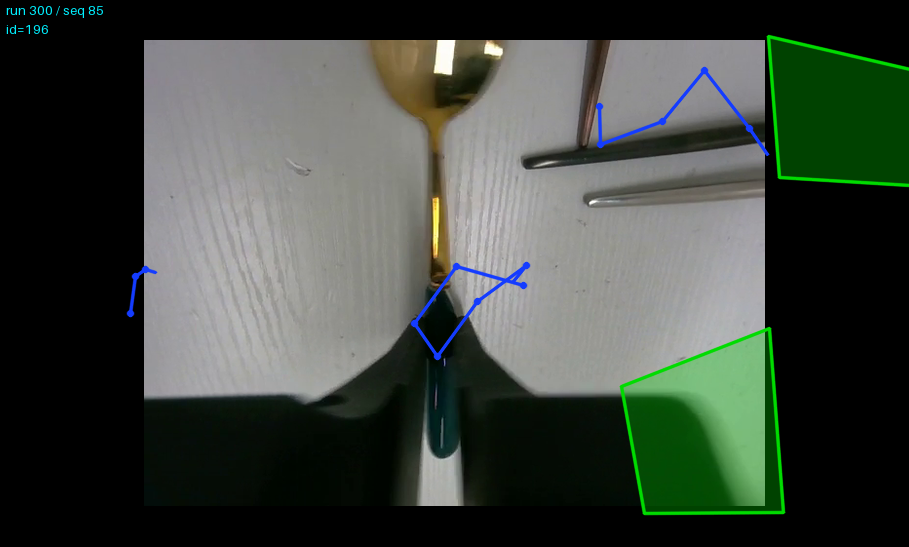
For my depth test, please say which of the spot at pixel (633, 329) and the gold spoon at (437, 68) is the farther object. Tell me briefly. The farther one is the spot at pixel (633, 329).
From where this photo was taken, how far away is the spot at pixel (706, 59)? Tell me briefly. The depth is 12.9 centimeters.
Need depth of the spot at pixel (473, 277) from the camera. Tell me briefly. 14.8 centimeters or so.
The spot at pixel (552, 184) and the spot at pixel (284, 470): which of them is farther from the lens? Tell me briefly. The spot at pixel (552, 184), by depth.
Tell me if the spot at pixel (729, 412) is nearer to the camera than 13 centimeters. no
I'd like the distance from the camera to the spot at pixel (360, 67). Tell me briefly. It's 11.4 centimeters away.
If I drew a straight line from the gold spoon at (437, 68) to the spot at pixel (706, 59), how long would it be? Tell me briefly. Around 9.3 centimeters.
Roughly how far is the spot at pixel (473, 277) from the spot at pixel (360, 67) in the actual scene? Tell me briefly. approx 7.9 centimeters
